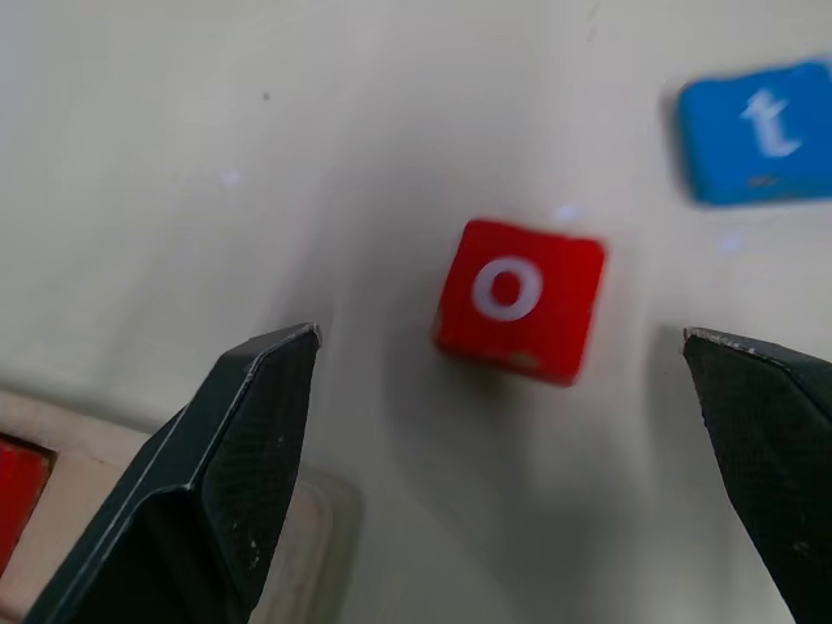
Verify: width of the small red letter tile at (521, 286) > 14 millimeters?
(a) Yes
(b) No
a
